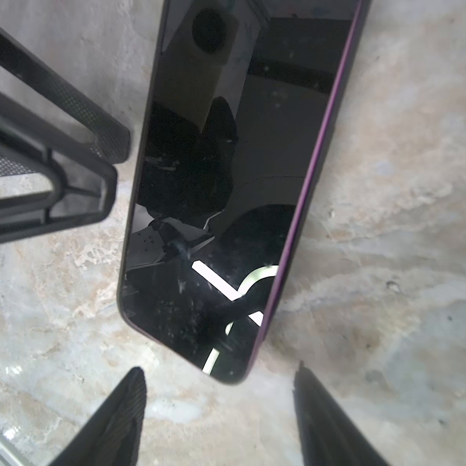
Q: is the phone sitting to the left of the fingers? Format: JSON
A: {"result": false}
Q: Relative to the phone at 252,65, how far left/right, up/down and forward/back is the purple strip at 273,298, using the camera's directions? Use meters. Count right and down and forward as positive. Format: JSON
A: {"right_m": 0.009, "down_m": 0.079, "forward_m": 0.007}
